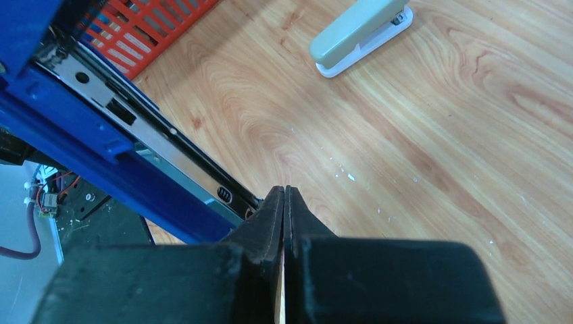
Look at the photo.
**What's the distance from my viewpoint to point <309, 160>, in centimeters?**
28.6cm from the camera.

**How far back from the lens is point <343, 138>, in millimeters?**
Around 280mm.

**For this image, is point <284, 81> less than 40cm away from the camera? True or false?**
true

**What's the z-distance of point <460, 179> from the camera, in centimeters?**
About 23.3cm from the camera.

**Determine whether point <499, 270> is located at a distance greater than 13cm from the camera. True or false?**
true

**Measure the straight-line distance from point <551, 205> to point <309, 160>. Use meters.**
It comes to 0.189m.

